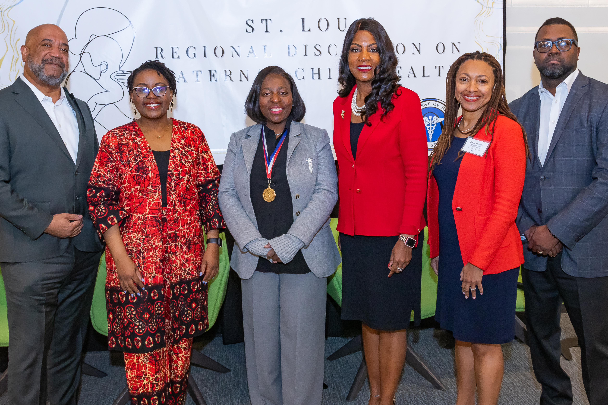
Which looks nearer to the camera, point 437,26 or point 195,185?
point 195,185

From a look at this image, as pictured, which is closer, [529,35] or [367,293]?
[367,293]

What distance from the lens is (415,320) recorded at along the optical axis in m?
2.21

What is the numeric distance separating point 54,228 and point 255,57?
178 centimetres

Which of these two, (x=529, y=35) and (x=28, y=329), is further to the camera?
(x=529, y=35)

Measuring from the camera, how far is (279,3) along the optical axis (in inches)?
124

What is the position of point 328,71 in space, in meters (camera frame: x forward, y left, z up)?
(3.26, -0.18, 0.95)

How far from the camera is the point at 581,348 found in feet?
7.10

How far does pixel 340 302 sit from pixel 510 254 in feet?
4.16

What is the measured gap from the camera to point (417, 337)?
11.5ft

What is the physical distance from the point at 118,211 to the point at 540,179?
197 centimetres

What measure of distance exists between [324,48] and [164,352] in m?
2.25

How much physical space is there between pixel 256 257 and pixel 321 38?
181 cm

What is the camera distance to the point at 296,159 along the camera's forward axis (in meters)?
2.17

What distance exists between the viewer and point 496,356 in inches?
80.6

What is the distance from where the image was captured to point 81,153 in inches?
89.0

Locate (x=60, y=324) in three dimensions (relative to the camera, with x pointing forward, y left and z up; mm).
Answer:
(2355, 1251, -627)

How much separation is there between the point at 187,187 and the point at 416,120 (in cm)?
110

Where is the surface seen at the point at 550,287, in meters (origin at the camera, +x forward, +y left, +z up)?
(2.24, -1.22, -0.42)

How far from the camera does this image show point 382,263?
6.90 ft

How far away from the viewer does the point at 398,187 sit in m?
2.05
